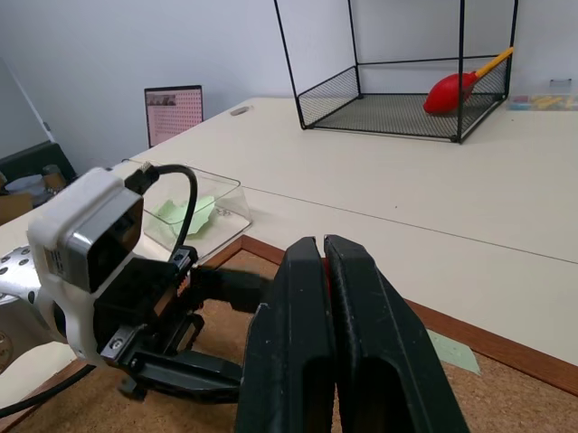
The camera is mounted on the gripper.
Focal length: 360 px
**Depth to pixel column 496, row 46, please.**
54.5 cm.

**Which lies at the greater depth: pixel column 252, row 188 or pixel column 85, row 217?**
Pixel column 252, row 188.

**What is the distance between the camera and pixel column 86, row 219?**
15.1 cm.

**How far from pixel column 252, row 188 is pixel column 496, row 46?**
43.2 cm.

